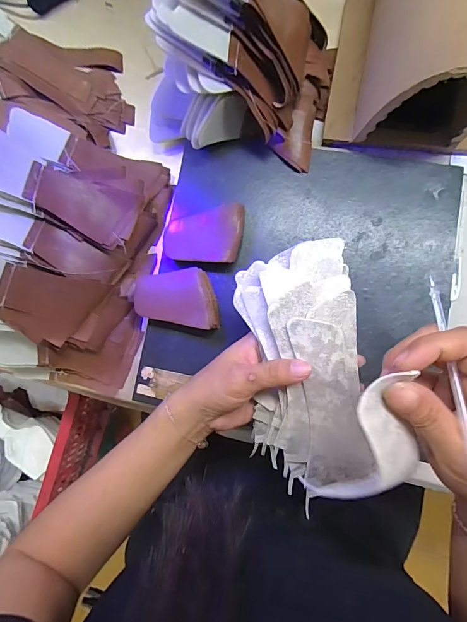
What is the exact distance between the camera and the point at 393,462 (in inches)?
8.26

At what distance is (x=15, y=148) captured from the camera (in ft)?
1.135

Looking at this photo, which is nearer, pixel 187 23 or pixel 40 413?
pixel 187 23

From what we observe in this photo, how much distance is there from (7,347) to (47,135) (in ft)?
0.730

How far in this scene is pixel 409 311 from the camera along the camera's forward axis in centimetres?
37.8

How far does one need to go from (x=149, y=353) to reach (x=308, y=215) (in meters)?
0.228

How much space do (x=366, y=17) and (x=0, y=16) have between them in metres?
0.441

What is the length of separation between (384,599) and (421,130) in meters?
0.430

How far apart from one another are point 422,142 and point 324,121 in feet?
0.362

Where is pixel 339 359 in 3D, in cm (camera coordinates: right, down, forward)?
(8.3, 3.8, 28.9)

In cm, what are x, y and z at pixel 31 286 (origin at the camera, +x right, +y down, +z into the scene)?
(-19.3, -2.3, 35.6)

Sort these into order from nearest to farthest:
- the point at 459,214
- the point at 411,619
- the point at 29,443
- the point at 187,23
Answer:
the point at 411,619 → the point at 187,23 → the point at 459,214 → the point at 29,443

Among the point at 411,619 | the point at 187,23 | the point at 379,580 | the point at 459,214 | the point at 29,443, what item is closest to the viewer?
the point at 411,619

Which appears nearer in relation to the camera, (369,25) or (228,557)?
(228,557)

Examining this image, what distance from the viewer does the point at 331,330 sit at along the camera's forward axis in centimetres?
28.7

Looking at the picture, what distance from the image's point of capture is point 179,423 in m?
0.318

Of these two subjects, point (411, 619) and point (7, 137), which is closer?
point (411, 619)

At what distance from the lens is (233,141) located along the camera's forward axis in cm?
41.0

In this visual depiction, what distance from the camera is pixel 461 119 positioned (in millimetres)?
395

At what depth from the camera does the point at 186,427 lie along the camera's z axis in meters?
0.320

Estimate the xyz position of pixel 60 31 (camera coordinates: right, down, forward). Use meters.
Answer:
(-0.215, -0.349, 0.462)

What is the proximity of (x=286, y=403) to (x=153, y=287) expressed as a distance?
0.606 feet

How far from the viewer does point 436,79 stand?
0.303 metres
